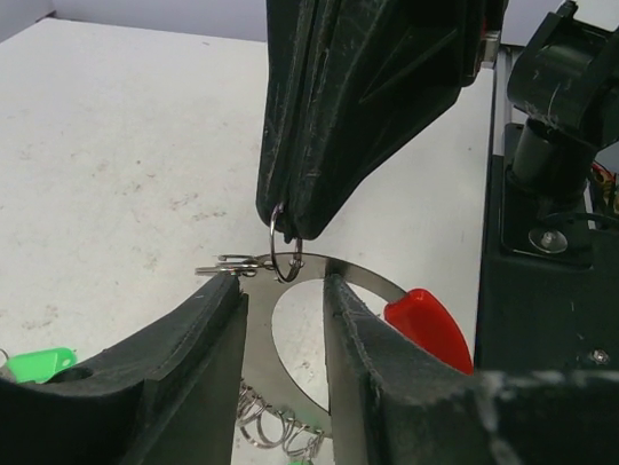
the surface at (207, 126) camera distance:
547 millimetres
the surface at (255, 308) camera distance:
365 millimetres
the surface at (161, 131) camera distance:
540 millimetres
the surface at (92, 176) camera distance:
480 millimetres
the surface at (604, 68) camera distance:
344 millimetres
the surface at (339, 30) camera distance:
125 millimetres
